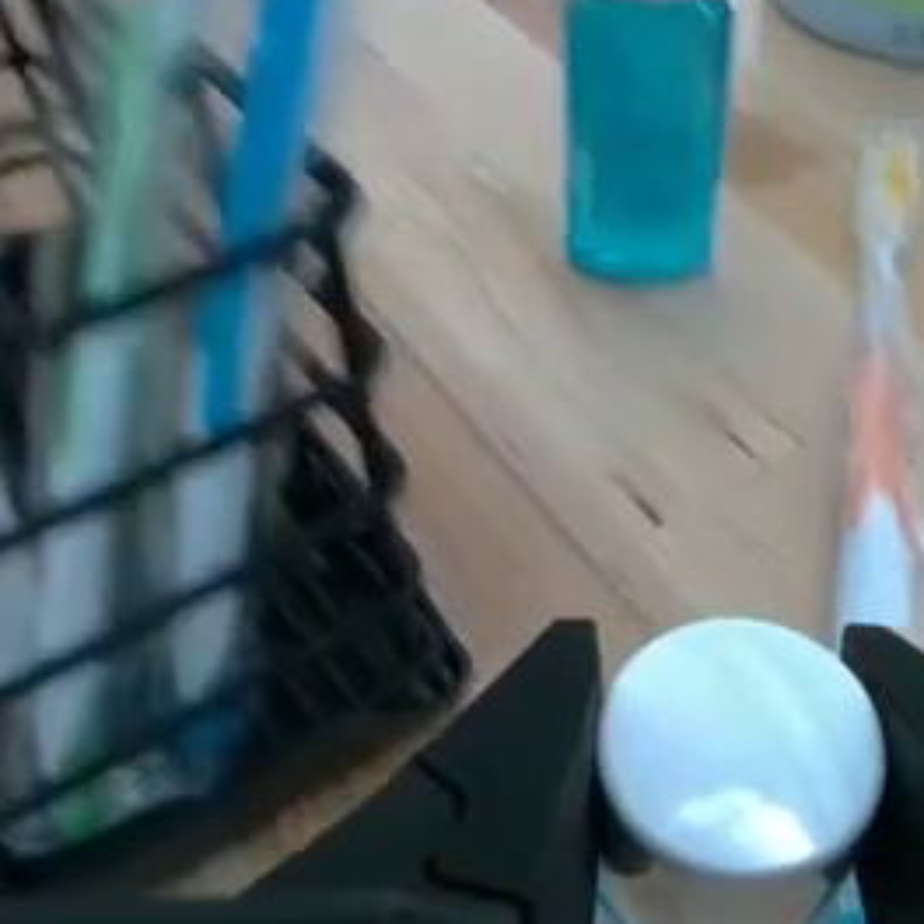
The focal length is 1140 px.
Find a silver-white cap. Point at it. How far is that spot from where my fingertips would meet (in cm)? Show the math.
Where the fingertips would meet: at (721, 670), depth ≈ 10.9 cm
Silver-white cap: at (740, 736), depth ≈ 8.7 cm
Forward = object depth - fingertip depth = 8.7 - 10.9 = -2.2 cm
Right of the fingertips ≈ -0.1 cm
Down from the fingertips ≈ 0.1 cm
Straight-line distance = √(forward² + right² + down²) = √((-2.2)² + (-0.1)² + 0.1²) = 2.2 cm
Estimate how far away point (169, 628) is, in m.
0.149
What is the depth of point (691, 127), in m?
0.246
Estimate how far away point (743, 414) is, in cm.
24.5
